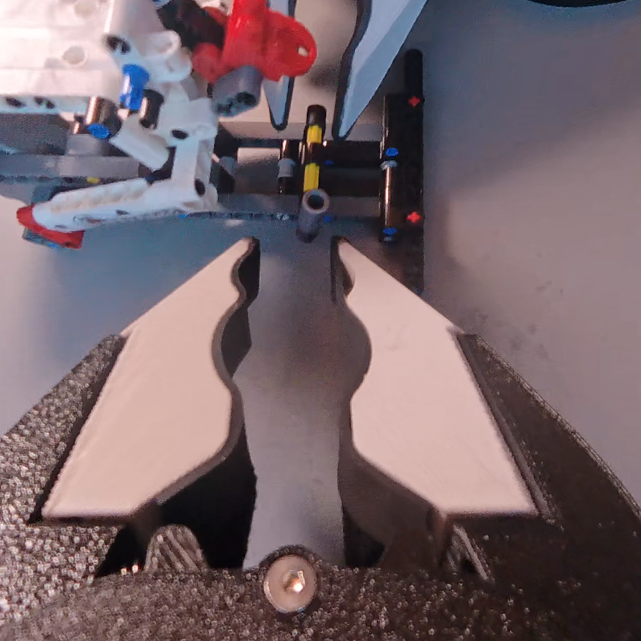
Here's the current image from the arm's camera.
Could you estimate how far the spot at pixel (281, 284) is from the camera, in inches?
Around 7.0 in.
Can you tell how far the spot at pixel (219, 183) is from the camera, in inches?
Around 6.7 in.
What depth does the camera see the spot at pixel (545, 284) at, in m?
Around 0.162 m.
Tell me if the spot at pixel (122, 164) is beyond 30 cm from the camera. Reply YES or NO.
NO.
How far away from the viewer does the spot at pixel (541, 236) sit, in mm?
Around 166 mm.
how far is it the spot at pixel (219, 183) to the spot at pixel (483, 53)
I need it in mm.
Around 122 mm.
